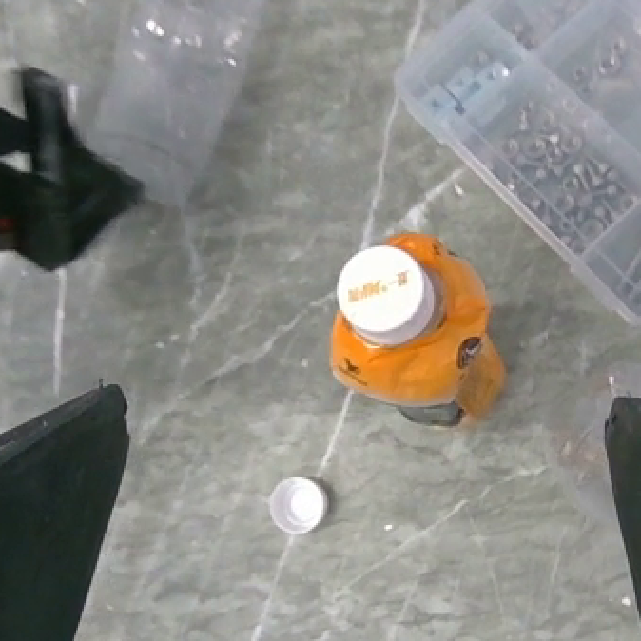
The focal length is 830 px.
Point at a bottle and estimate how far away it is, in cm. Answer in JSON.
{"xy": [415, 356], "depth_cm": 29.0}
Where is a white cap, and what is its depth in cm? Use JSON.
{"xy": [387, 286], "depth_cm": 27.0}
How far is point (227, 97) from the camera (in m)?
0.54
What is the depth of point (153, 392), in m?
0.51
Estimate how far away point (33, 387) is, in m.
0.52
